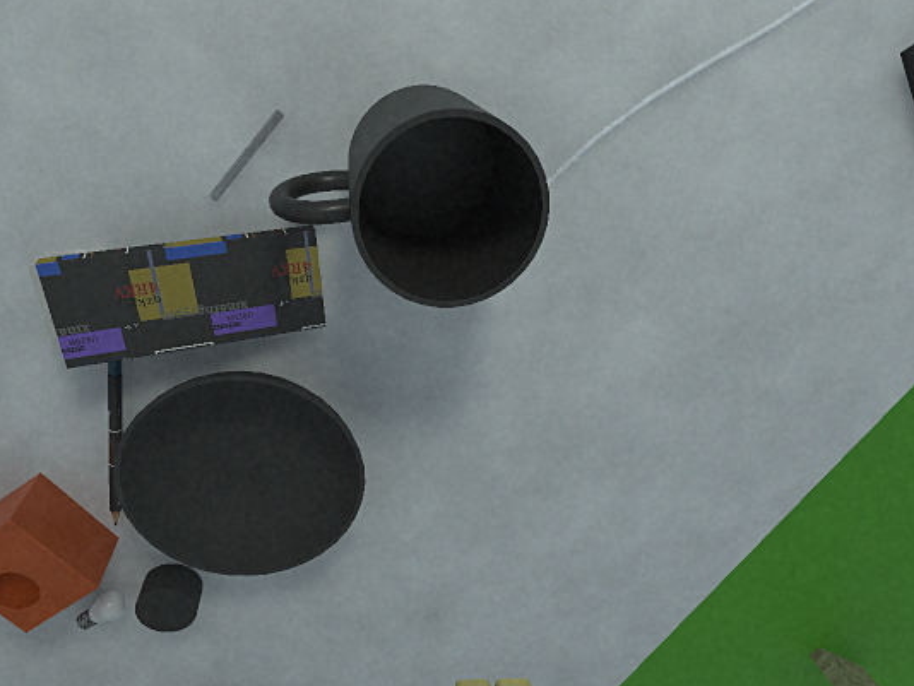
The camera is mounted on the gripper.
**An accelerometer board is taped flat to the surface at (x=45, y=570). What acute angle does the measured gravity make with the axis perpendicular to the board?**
about 0 degrees

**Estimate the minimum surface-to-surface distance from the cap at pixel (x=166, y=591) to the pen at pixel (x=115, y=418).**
about 4.4 cm

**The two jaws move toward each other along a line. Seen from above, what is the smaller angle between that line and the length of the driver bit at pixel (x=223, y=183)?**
about 45 degrees

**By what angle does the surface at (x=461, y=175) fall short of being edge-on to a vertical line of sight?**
about 90 degrees

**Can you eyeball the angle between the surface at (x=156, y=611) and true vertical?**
about 90 degrees

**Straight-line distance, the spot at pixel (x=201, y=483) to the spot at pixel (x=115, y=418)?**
about 6.7 cm

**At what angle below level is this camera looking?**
about 63 degrees

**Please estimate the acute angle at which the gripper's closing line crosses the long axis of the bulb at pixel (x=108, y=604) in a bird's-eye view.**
about 30 degrees

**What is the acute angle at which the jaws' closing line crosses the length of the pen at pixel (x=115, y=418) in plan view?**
about 78 degrees

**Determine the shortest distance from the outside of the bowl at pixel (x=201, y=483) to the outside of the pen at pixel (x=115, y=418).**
about 2.3 cm

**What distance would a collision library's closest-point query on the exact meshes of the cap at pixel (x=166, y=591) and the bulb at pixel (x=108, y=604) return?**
about 1.2 cm

